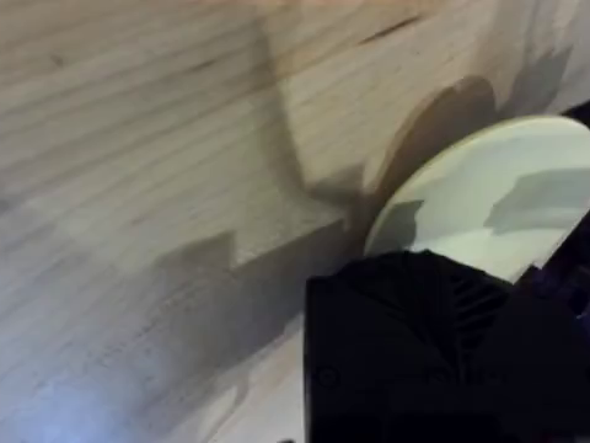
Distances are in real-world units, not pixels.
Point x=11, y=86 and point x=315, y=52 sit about 7.2 centimetres from each other.
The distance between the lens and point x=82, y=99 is 8.2 centimetres.
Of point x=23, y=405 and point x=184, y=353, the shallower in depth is point x=23, y=405.
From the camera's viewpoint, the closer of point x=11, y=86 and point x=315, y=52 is point x=11, y=86.
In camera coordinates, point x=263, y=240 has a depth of 14.1 centimetres.
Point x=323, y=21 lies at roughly 11.5 centimetres from the camera.
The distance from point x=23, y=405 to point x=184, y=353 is 4.6 centimetres.
